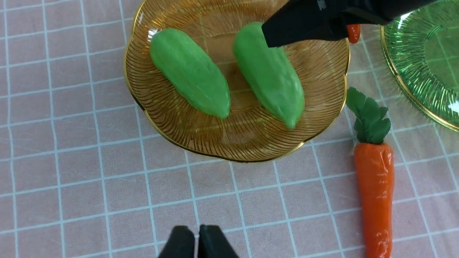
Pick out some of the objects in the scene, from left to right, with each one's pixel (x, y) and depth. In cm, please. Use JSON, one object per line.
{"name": "green cucumber", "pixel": [192, 72], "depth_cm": 40.2}
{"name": "amber glass bowl", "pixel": [250, 134], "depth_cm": 43.2}
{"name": "green glass bowl", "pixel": [420, 47], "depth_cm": 46.7}

